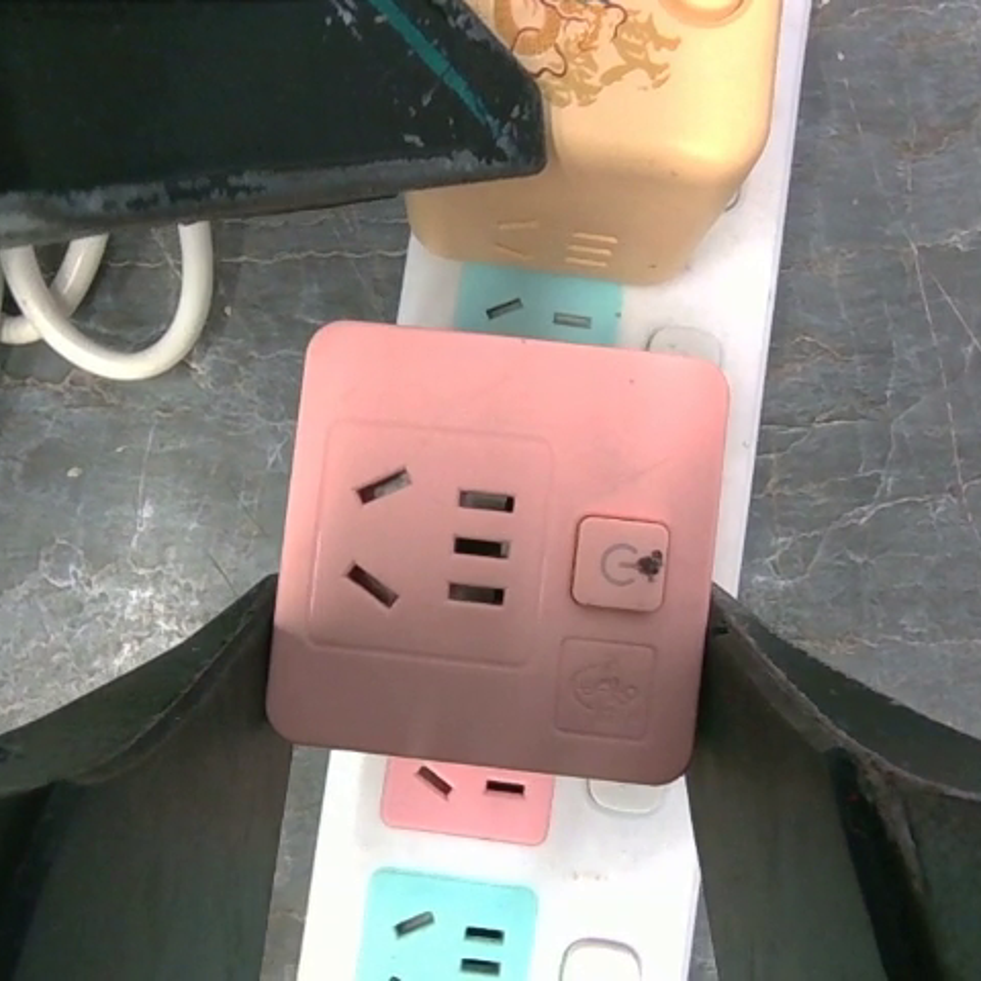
Edge to edge, the pink adapter near (505, 495) spans 5.8 cm.
The camera's distance to the pink adapter near (505, 495) comes out to 12.1 cm.
